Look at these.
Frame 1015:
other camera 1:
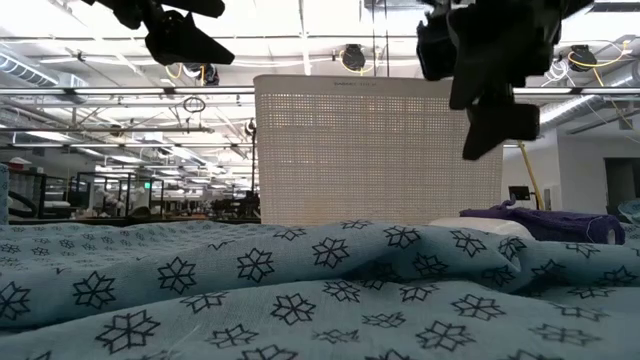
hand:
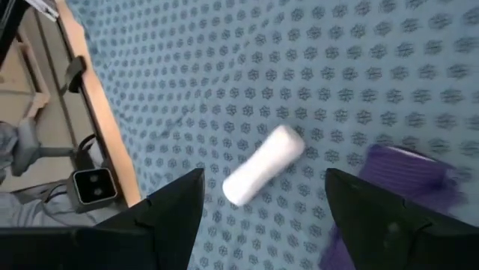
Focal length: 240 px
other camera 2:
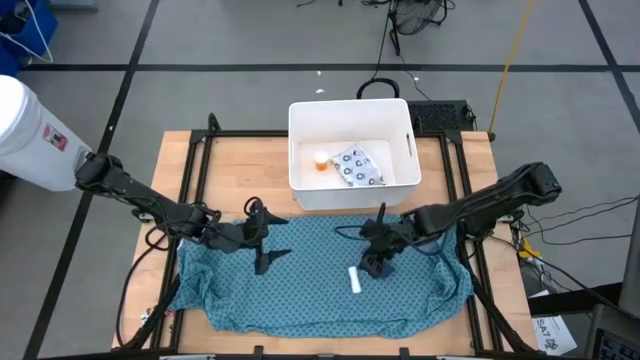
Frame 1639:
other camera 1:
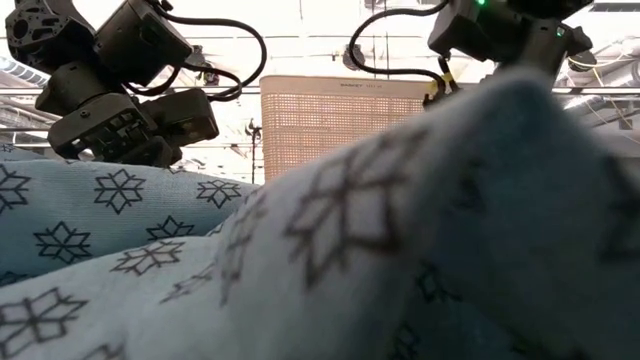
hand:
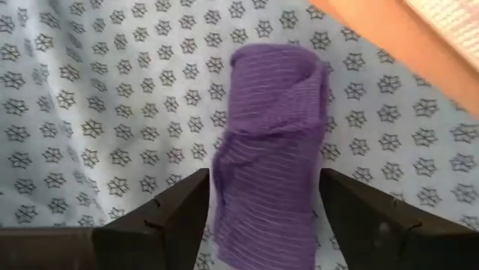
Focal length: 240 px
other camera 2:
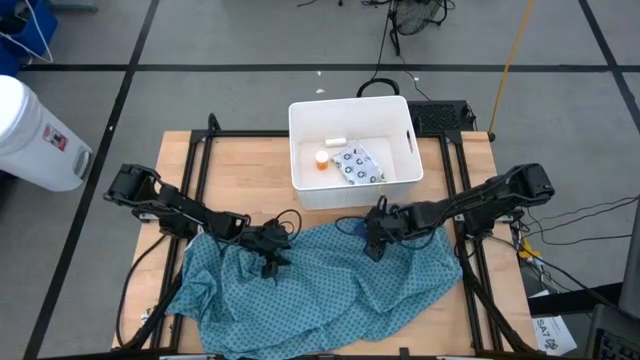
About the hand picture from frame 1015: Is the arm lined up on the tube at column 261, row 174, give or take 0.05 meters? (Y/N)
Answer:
Y
